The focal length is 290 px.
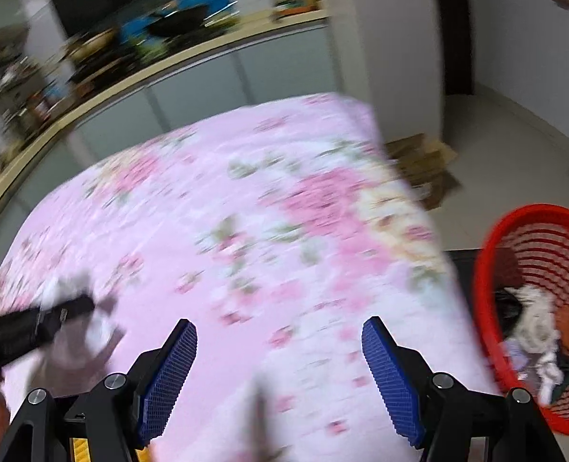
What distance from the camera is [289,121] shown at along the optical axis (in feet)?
1.232

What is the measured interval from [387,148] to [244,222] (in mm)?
960

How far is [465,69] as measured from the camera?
1.685 metres

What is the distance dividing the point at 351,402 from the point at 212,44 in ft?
3.782

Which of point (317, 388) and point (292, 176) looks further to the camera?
point (292, 176)

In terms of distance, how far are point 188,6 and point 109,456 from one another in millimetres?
1603

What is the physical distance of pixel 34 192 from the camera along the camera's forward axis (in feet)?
2.410

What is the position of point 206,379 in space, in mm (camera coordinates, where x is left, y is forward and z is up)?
(49, 162, -92)

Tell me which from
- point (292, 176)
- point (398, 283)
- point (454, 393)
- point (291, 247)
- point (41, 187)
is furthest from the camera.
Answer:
point (41, 187)

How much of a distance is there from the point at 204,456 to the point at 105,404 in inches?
4.14

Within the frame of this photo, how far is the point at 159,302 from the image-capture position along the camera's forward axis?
0.216m

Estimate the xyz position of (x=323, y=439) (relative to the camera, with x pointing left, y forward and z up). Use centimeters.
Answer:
(-2.1, 12.0, -10.5)

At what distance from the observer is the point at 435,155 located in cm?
94.6

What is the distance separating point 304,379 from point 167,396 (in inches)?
3.53

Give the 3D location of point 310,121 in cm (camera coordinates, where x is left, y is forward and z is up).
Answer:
(-3.4, 36.1, 14.2)

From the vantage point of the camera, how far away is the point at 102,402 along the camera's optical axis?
0.058m

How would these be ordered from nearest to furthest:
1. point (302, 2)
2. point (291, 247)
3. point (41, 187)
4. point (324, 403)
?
1. point (324, 403)
2. point (291, 247)
3. point (41, 187)
4. point (302, 2)

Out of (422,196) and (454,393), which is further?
(422,196)

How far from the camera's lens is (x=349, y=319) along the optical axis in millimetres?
166

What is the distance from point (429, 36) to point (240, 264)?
1.045m

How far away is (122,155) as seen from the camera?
45.3 cm

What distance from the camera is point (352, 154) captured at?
28.2 centimetres

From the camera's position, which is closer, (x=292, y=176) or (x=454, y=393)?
(x=454, y=393)
